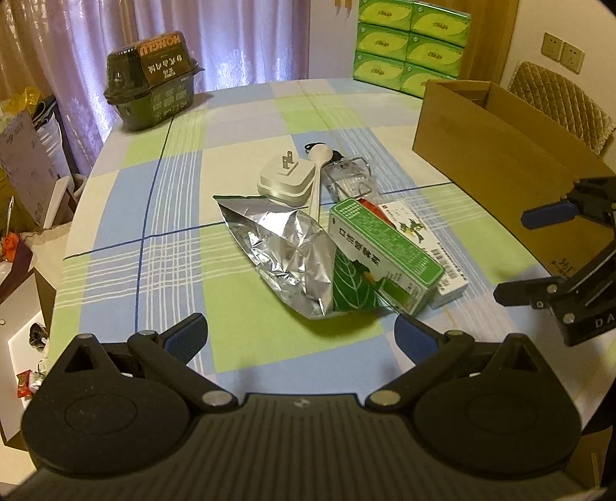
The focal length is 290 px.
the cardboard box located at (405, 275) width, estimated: 46 millimetres
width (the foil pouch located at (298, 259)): 68 millimetres
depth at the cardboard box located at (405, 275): 219 millimetres
